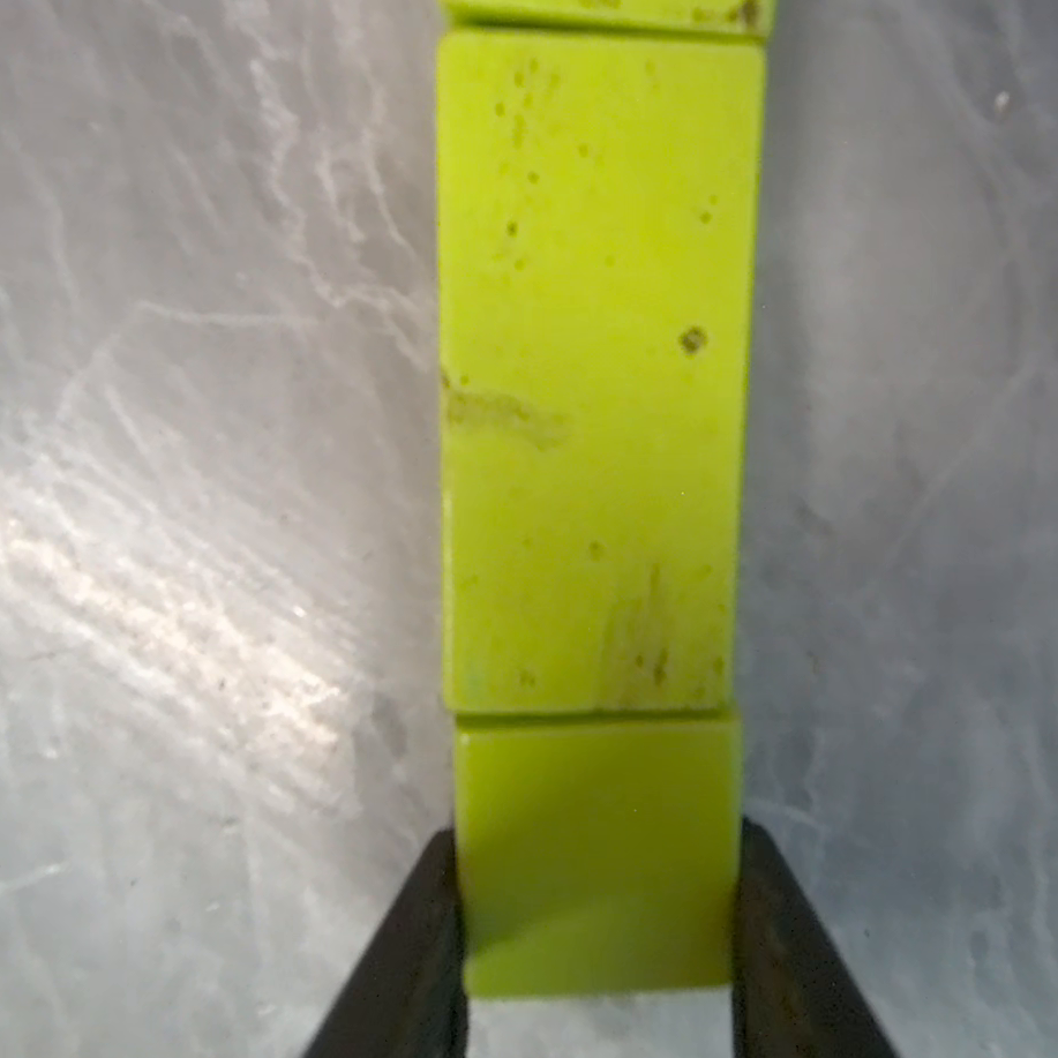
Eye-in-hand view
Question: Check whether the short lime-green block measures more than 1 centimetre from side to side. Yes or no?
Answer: Yes.

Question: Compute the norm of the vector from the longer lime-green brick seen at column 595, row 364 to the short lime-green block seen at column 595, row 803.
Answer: Around 4.3 centimetres.

